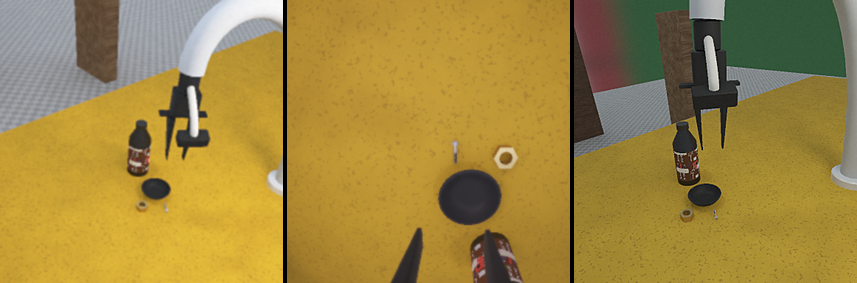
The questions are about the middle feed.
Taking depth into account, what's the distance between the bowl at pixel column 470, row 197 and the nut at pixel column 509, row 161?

Looks like 68 millimetres.

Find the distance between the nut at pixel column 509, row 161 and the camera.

It's roughly 262 millimetres from the lens.

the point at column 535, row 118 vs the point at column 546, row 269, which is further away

The point at column 546, row 269 is more distant.

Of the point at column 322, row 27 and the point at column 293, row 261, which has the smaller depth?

The point at column 322, row 27 is in front.

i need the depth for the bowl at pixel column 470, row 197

The depth is 281 millimetres.

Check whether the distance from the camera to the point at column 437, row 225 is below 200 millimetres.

No.

